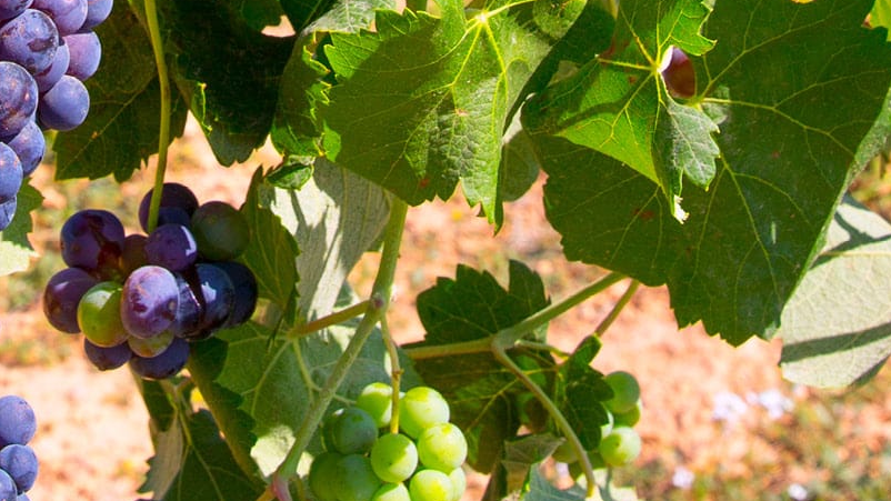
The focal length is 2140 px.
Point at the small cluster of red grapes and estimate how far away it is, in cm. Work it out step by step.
Position in the image: (151, 283)
Opposite edges: (47, 322), (247, 243)
Size in the image = √((247 - 47)² + (322 - 243)²) = 215 px
Real size ≈ 5.1 cm
Depth = focal length × real size / size in the image = 2140 × 5.1 / 215 = 50.8 cm
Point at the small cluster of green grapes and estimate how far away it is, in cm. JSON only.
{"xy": [392, 472], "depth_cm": 52.7}
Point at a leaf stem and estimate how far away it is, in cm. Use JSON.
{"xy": [160, 49], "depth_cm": 51.0}
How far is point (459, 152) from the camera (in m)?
0.47
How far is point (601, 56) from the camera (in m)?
0.49
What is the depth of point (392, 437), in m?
0.53
